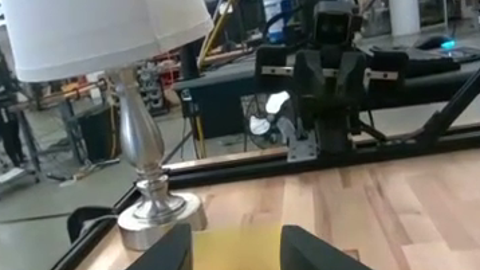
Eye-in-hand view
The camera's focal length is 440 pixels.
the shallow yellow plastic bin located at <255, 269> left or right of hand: right
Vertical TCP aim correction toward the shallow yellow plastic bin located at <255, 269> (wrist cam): down
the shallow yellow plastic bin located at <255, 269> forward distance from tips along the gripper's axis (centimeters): 21.1
